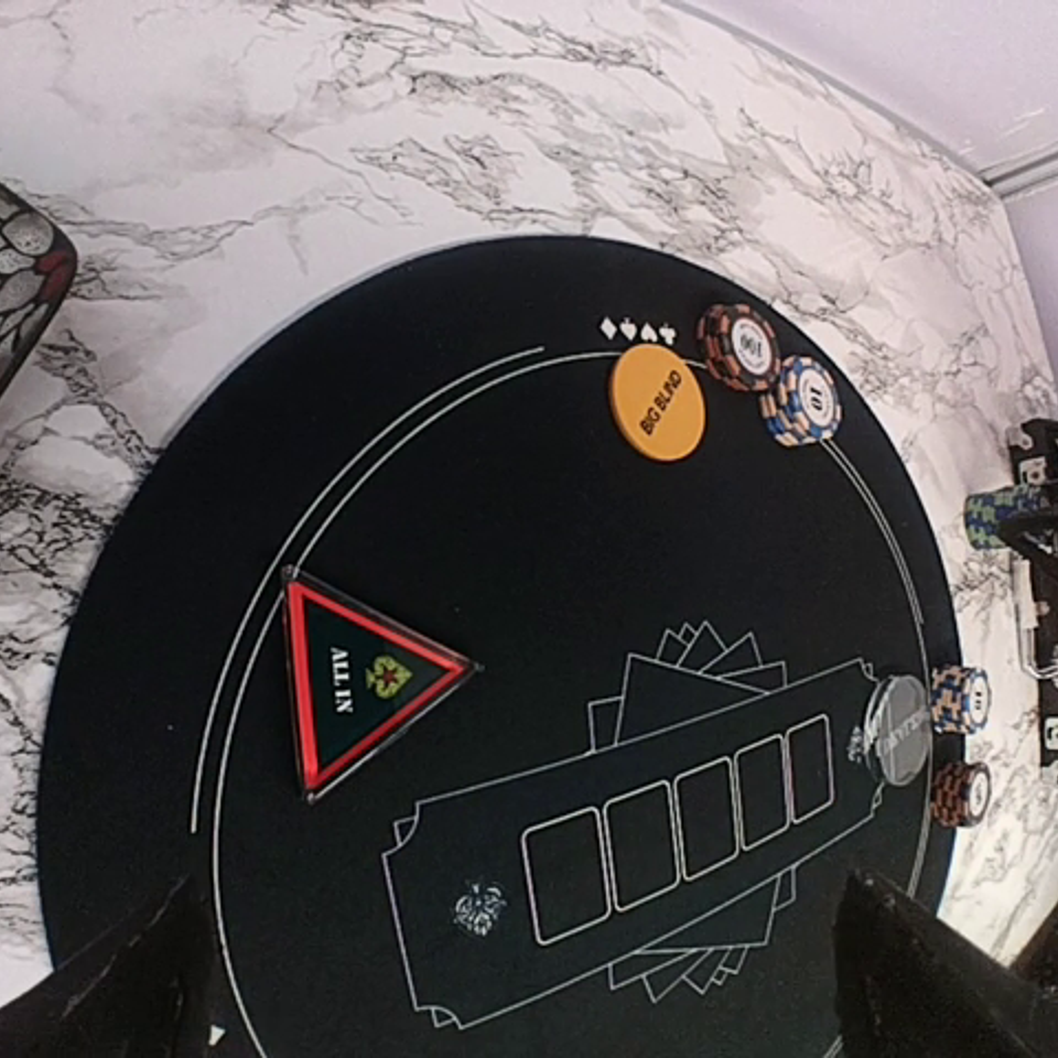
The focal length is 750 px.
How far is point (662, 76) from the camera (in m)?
0.34
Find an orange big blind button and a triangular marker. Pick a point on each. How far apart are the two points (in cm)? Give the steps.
Orange big blind button: at (657, 397), depth ~ 29.5 cm
Triangular marker: at (366, 673), depth ~ 21.9 cm
Difference in the image plane ~ 14.2 cm
Depth difference = 29.5 - 21.9 = 7.6 cm
Total distance = sqrt(difference in the image plane**2 + depth difference**2) = sqrt(14.2**2 + 7.6**2) = 16.1 cm
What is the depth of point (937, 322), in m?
0.46
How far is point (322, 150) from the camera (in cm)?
23.6
